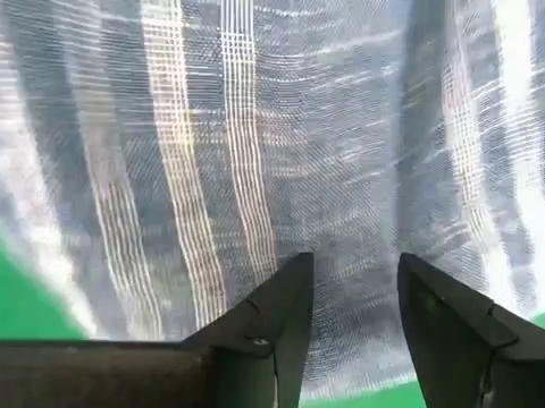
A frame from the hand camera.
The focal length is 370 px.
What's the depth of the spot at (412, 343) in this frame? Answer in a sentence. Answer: It's about 3.4 inches away.
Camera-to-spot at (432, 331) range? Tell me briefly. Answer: 3.0 inches from the camera.
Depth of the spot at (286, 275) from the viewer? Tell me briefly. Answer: 3.5 inches, roughly.
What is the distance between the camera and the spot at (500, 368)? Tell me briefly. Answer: 2.0 inches or so.
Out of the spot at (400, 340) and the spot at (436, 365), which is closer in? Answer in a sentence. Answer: I'd say the spot at (436, 365).
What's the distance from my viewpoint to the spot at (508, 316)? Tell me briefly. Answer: 2.5 inches, roughly.
